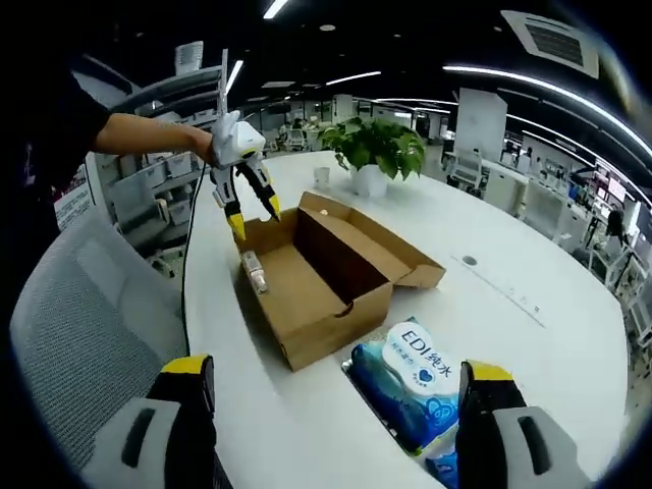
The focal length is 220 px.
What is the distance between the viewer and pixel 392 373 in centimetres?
19.5

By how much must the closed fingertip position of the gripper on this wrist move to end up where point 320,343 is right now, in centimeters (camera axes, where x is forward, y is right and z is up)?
(11.6, -3.1, -4.3)

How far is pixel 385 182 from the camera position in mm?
750

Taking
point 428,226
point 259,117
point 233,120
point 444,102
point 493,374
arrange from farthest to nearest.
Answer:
point 259,117 > point 444,102 > point 428,226 > point 233,120 > point 493,374

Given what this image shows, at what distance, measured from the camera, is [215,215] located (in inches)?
25.99

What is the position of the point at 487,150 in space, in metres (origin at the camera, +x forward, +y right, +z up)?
(3.753, 3.643, 2.698)

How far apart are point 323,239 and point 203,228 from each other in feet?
1.469

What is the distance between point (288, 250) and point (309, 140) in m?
6.209

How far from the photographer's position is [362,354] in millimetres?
229

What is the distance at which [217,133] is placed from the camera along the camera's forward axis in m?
0.227

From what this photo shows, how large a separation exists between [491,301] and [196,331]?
0.552m

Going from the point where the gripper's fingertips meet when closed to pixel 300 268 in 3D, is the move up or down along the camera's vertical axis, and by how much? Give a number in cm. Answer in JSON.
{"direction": "up", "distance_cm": 4.1}

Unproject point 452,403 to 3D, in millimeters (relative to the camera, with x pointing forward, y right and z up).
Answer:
(159, 117, -144)

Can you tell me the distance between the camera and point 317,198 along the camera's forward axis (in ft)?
1.578

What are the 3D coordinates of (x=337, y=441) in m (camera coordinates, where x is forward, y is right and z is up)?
(0.180, 0.001, -0.204)

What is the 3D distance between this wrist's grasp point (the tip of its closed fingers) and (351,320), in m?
0.128

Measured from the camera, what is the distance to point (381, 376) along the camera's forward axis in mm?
206

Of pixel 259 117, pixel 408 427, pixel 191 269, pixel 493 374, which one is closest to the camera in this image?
pixel 493 374

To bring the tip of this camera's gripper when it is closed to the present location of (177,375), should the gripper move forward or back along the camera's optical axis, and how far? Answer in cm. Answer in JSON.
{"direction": "back", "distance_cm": 6.0}

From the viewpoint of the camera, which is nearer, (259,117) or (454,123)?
(454,123)

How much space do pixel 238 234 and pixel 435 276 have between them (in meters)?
0.330

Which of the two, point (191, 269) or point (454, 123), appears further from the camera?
point (454, 123)

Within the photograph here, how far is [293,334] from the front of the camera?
0.207m

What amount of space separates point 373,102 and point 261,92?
3.404m

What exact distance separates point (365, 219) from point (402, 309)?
9.91 inches

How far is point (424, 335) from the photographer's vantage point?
0.230 meters

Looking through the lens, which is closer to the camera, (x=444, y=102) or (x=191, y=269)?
(x=191, y=269)
